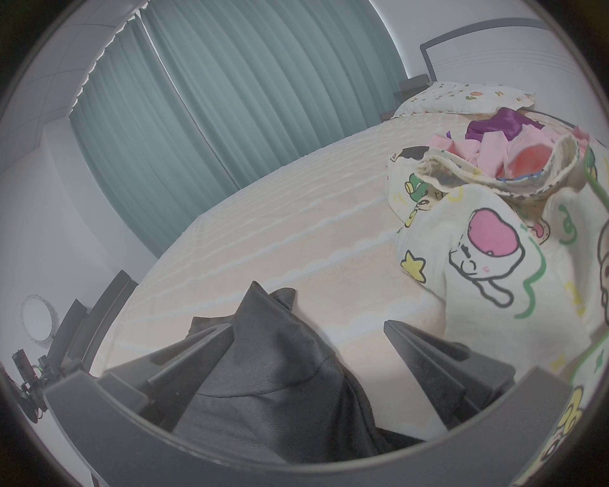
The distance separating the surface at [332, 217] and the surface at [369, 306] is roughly 14.7 centimeters.
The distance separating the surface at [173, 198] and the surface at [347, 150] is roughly 164.8 centimeters.
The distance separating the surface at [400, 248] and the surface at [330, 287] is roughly 7.0 centimeters.
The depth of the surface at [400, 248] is 11.8 centimeters.
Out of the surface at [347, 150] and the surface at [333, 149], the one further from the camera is the surface at [333, 149].
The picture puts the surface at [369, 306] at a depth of 11.6 centimeters.
